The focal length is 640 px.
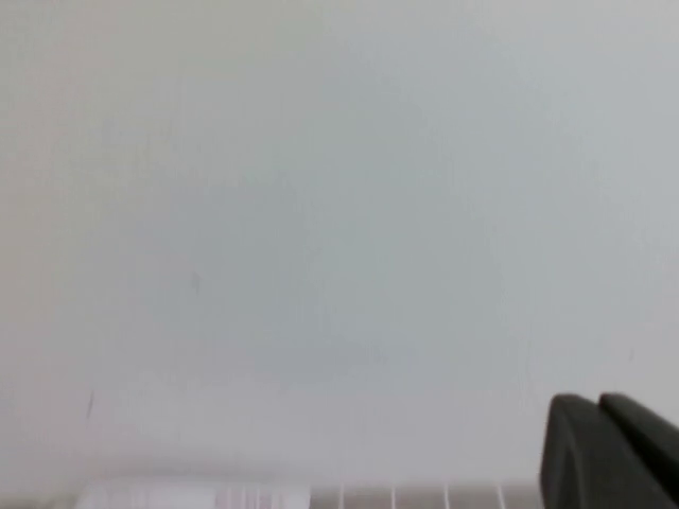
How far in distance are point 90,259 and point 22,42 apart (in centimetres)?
14.5

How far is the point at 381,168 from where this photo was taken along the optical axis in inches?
16.95

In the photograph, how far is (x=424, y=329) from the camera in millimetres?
461

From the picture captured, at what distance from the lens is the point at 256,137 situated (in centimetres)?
42.4

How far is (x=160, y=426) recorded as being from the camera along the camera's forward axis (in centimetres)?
47.2

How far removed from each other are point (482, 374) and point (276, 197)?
0.20m

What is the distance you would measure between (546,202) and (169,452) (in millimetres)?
324

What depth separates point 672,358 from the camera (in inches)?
18.92

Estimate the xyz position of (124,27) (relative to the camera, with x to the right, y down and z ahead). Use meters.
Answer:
(-0.134, -0.153, 0.410)

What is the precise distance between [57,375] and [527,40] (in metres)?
0.40

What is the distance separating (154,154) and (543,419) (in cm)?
33.7

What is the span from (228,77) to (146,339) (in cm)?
19.0

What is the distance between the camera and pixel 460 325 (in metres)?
0.46

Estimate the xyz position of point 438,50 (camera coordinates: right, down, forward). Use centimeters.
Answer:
(6.5, -14.0, 41.4)

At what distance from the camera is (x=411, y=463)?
1.584 ft

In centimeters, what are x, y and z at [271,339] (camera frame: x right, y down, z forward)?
(-4.8, 5.1, 45.9)

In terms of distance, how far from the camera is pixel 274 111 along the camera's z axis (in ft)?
1.38

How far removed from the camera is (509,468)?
489mm
